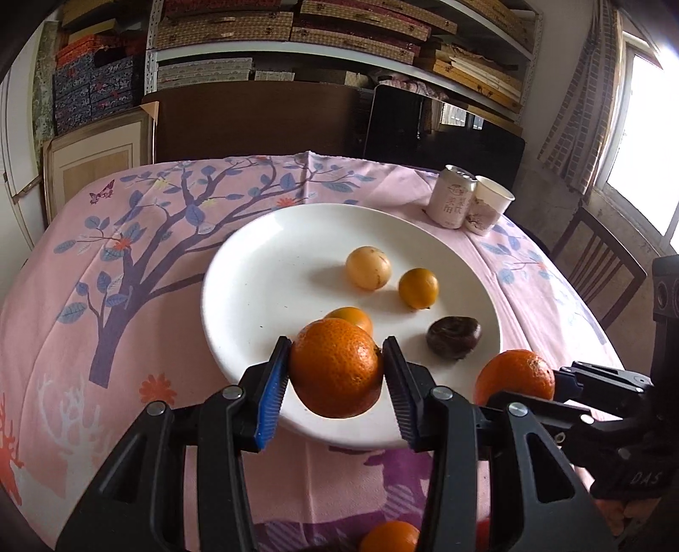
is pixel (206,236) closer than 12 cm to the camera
no

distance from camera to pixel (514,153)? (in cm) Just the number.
106.5

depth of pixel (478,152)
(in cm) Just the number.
105.5

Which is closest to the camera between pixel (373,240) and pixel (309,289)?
pixel (309,289)

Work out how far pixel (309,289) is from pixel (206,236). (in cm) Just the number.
14.1

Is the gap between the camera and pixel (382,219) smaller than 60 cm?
yes

